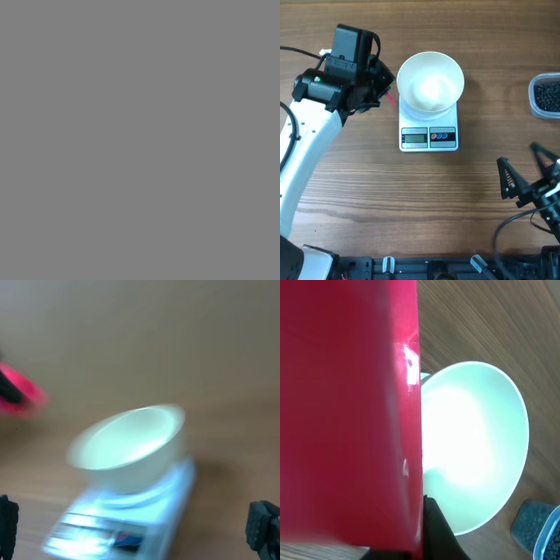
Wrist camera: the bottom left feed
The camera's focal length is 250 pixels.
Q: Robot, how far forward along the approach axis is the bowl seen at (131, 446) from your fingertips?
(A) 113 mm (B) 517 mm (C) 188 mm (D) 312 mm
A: (D)
